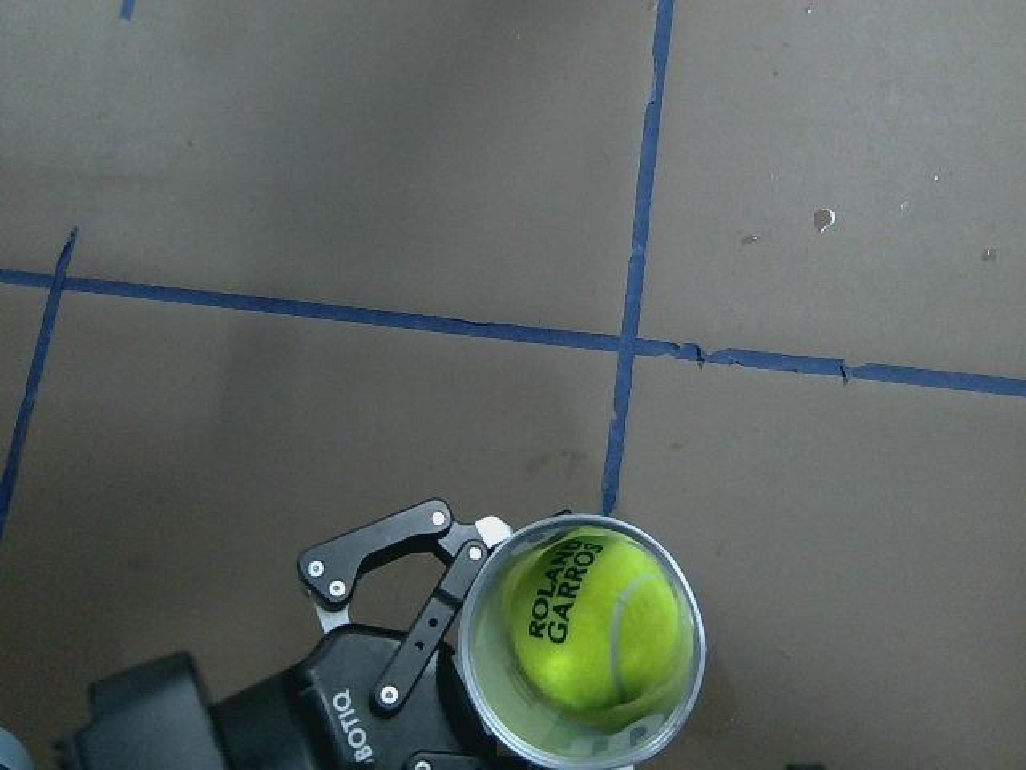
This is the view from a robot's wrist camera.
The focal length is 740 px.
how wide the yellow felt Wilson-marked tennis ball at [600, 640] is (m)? Roughly 0.059 metres.
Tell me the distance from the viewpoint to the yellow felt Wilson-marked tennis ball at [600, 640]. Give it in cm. Roughly 25.3 centimetres.
